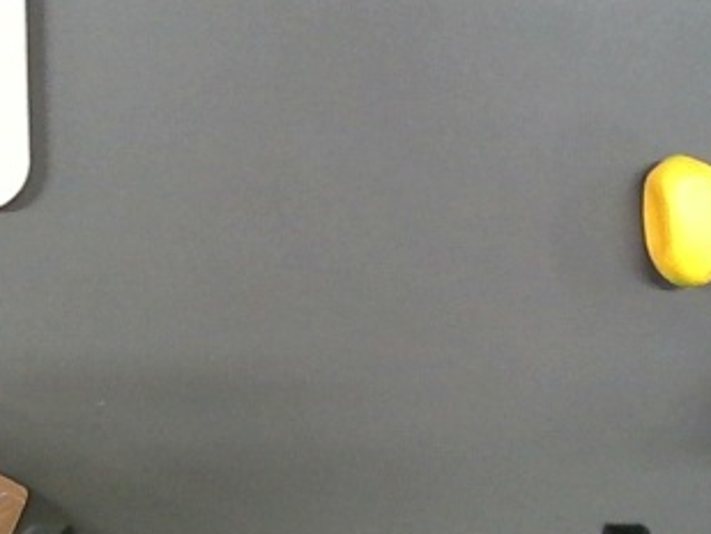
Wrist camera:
sensor-to-spot at pixel (295, 532) distance: 24.6 inches
the spot at pixel (10, 10) → the spot at pixel (116, 378) length: 9.9 inches
depth of the spot at pixel (314, 63): 22.2 inches
range to the spot at pixel (116, 378): 24.1 inches
true distance the spot at pixel (72, 477) to the spot at pixel (615, 56): 18.2 inches
the spot at pixel (72, 477) camera distance: 24.7 inches
depth at the spot at pixel (449, 376): 23.5 inches
range to the spot at pixel (615, 56): 21.7 inches
